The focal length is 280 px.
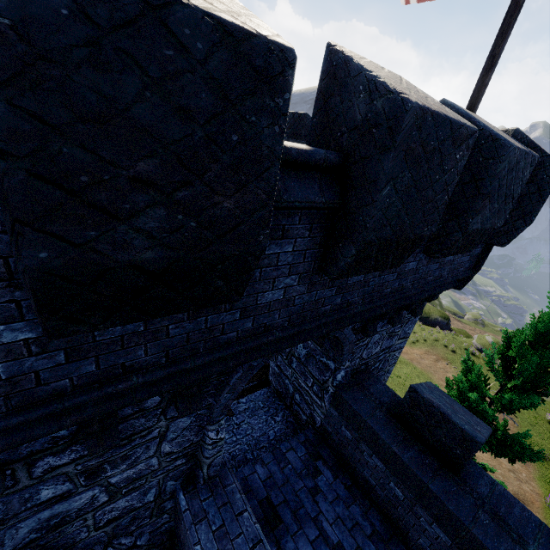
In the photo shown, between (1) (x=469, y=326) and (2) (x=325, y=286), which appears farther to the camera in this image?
(1) (x=469, y=326)

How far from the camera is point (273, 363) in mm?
8383

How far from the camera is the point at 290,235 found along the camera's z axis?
2809mm

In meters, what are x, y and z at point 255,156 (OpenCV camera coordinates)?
(-0.11, -0.70, 1.63)

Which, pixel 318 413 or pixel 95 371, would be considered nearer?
pixel 95 371

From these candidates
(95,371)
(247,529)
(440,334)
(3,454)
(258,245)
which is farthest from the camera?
(440,334)

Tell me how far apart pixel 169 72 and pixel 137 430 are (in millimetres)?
3952

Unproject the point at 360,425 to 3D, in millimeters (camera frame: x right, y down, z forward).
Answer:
(1841, 3248, 5922)

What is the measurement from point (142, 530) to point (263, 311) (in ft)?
15.9

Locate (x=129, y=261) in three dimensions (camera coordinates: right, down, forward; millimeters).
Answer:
(-797, -73, 1504)

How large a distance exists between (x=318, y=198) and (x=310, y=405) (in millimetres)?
6139

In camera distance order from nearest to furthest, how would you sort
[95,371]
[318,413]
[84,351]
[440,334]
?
[84,351] < [95,371] < [318,413] < [440,334]

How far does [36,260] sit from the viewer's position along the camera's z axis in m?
1.26

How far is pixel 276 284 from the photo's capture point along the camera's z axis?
9.94ft

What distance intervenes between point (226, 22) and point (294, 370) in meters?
7.40

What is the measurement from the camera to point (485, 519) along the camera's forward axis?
4.50m

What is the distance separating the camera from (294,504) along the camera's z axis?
223 inches

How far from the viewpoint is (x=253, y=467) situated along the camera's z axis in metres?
6.18

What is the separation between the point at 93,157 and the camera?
1201mm

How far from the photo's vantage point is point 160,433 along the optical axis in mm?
3842

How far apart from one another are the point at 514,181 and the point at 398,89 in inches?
129

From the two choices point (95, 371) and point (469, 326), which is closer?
point (95, 371)

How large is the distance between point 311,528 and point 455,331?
42.1 m
